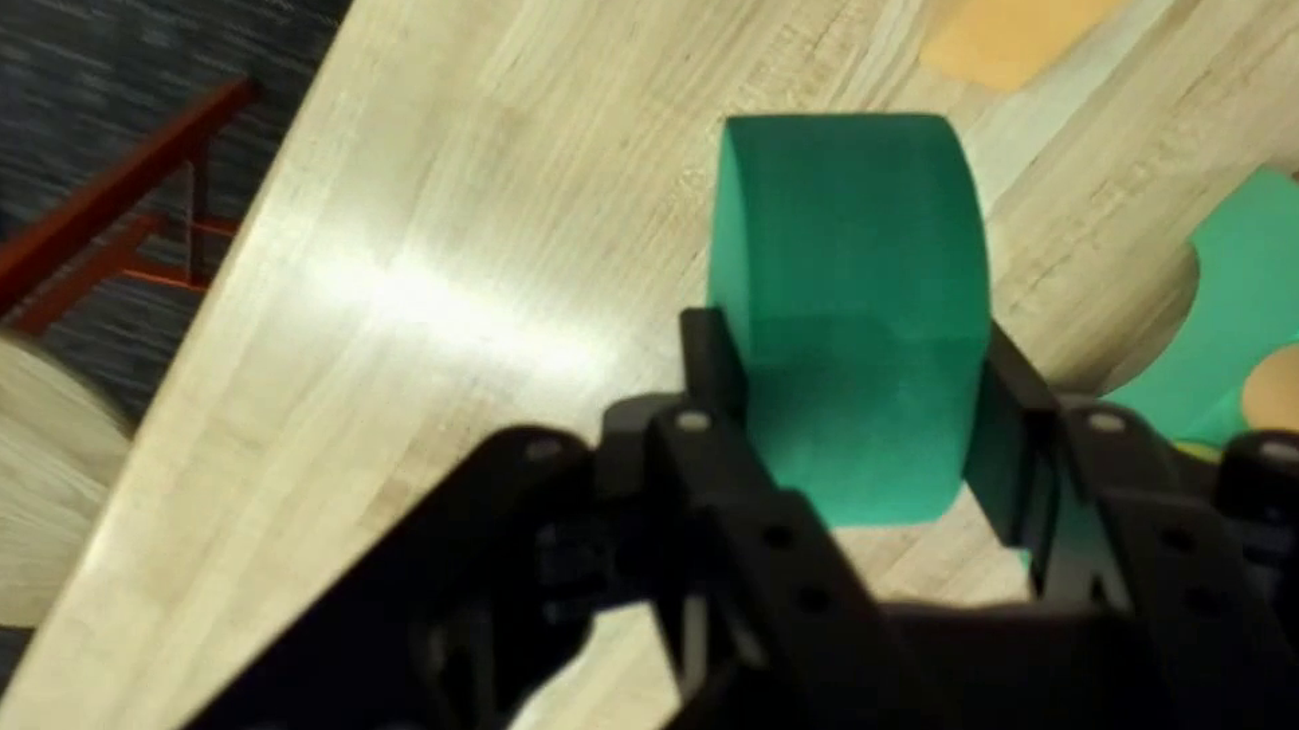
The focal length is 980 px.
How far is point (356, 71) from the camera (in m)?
0.365
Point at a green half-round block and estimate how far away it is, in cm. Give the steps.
Pixel: (858, 310)
Edge pixels: (848, 114), (848, 526)
Apparent span = 526 - 114 = 412 px
Real span ≈ 6.6 cm
Distance from the camera = focal length · real span / apparent span = 980 · 6.6 / 412 = 15.7 cm
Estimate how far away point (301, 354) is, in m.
0.419
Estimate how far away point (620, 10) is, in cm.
35.0
